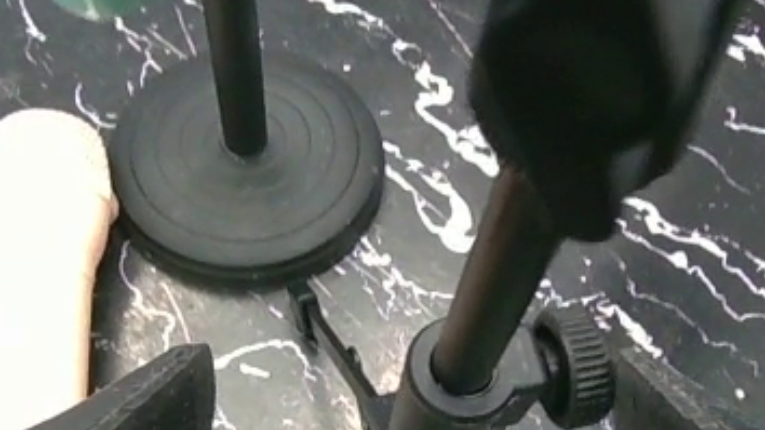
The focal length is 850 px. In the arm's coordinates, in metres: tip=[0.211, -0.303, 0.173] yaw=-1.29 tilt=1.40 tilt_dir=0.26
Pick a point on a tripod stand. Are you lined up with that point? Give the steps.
Tripod stand: at (478, 366)
Spot straight below the gripper: (412, 369)
Offset right in the picture ≈ 0.007 m
Offset up in the picture ≈ -0.008 m
Picture right, in the arm's axes = (cos(yaw), sin(yaw)) = (cos(-1.29), sin(-1.29)) = (0.277, -0.961)
Picture up, in the arm's axes = (-sin(yaw), cos(yaw)) = (0.961, 0.277)
Move = offset right · picture right + offset up · picture up = 0.007 · (0.277, -0.961) + (-0.008) · (0.961, 0.277) = (-0.006, -0.009) m
Goal = tip + move = (0.211, -0.303) + (-0.006, -0.009) = (0.205, -0.312) m
Length of the move = √((-0.006)² + (-0.009)²) = 0.011 m
Lined up (within 0.02 m)? 0.011 < 0.02, so yes
